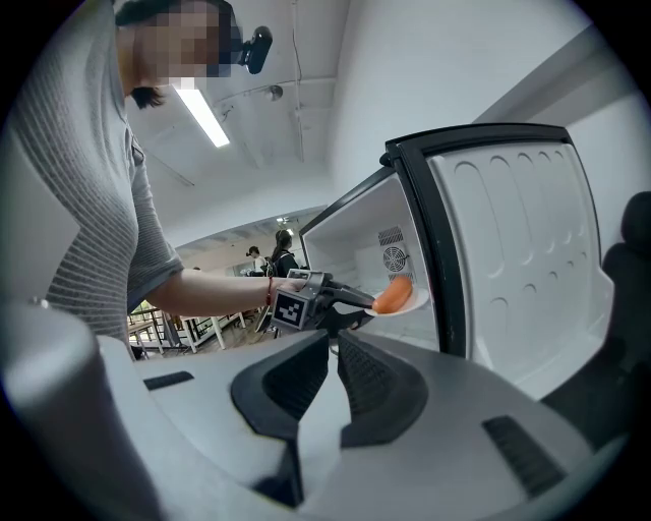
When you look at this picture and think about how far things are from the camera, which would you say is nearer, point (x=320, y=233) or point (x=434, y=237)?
It's point (x=434, y=237).

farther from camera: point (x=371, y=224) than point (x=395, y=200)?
yes

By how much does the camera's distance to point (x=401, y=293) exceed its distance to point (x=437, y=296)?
My estimate is 0.106 m.

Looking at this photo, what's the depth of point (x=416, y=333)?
It's roughly 0.425 m from the lens.

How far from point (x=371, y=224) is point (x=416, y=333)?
0.383 m

